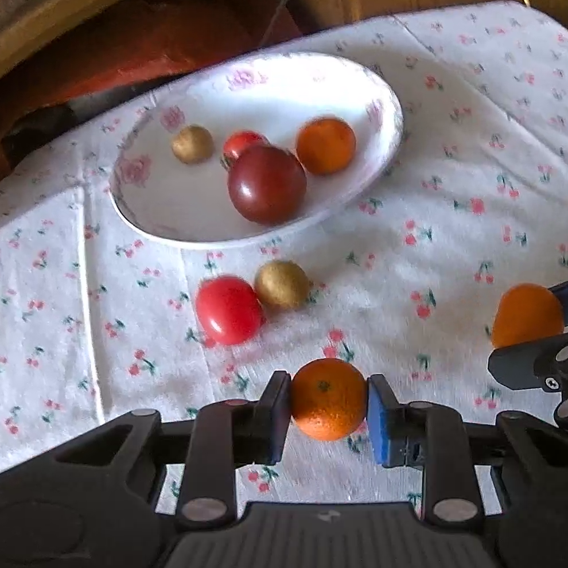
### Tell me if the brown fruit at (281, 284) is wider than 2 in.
no

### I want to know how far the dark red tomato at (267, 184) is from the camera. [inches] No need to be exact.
8 in

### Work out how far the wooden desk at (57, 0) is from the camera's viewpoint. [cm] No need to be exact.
20 cm

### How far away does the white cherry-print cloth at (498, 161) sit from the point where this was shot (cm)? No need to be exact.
24 cm

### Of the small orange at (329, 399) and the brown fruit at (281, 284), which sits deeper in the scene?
the brown fruit

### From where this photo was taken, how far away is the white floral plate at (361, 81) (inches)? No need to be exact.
10 in

